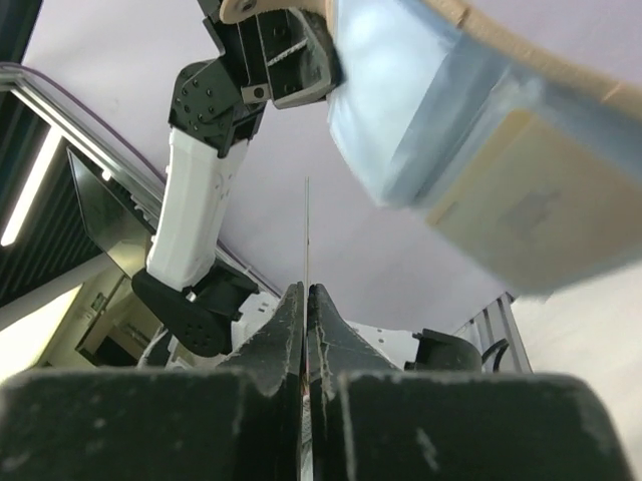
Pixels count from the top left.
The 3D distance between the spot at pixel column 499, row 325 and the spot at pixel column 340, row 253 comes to 11.2 inches.
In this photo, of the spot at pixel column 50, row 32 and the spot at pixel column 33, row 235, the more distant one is the spot at pixel column 33, row 235.
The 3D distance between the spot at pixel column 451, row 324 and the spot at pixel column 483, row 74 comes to 27.9 inches.
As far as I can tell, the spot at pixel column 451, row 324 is 30.5 inches from the camera.
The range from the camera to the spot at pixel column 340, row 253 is 30.6 inches.
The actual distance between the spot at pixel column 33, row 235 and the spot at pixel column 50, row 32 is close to 144.6 inches.
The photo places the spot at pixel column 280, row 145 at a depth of 28.7 inches.
